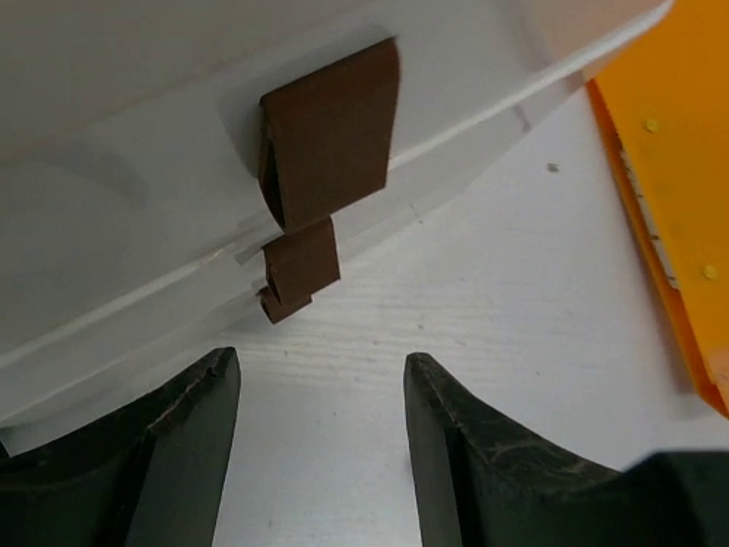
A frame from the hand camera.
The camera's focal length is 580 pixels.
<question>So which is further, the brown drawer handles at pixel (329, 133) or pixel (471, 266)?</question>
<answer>pixel (471, 266)</answer>
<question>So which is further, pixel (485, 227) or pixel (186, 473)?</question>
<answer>pixel (485, 227)</answer>
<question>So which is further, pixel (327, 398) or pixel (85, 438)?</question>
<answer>pixel (327, 398)</answer>
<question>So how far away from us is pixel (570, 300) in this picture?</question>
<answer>313 millimetres</answer>
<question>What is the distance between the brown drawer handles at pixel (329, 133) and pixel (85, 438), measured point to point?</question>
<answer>66 millimetres</answer>
